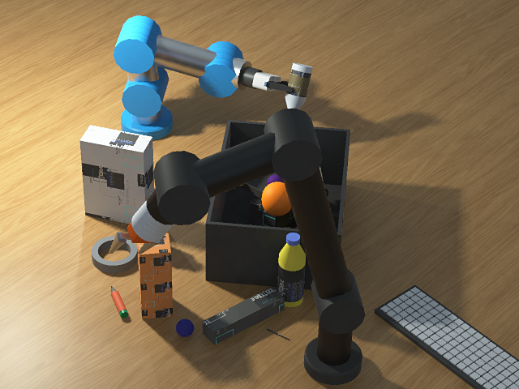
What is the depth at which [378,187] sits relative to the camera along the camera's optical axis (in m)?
3.404

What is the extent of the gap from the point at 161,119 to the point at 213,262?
0.605 metres

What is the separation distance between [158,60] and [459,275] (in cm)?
93.0

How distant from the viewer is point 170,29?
3.966m

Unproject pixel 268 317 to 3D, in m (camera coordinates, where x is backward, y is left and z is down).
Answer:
(-3.026, -0.021, 0.273)

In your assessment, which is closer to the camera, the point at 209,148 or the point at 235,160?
the point at 235,160

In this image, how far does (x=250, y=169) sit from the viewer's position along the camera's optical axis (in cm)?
248.3

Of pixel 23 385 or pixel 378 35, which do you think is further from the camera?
pixel 378 35

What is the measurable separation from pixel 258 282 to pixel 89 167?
484mm

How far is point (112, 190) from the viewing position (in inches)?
126.70

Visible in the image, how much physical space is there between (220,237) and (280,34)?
109.3 centimetres

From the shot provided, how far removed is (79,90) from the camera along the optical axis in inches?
146.07

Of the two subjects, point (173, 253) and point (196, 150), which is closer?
point (173, 253)

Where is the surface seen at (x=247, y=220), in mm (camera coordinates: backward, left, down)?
(-3288, 28, 62)

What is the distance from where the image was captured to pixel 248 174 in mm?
2486

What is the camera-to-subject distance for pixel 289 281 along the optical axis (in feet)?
9.869

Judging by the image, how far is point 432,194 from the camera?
3.389m
